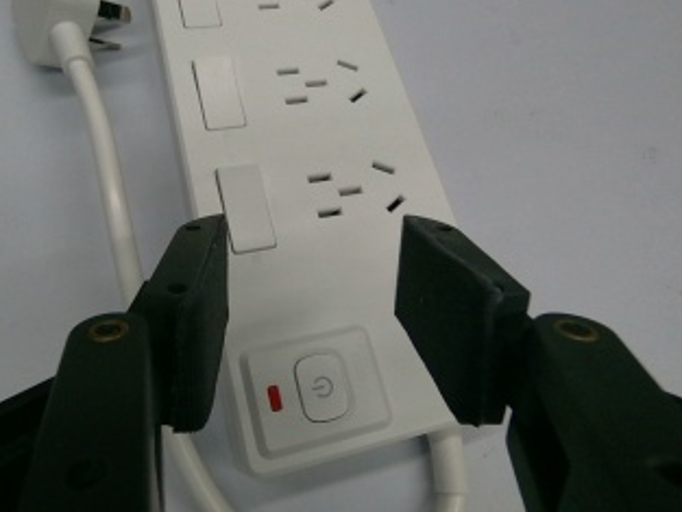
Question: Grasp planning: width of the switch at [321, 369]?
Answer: 0.6 inches.

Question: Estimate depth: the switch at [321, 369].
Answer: 5.2 inches.

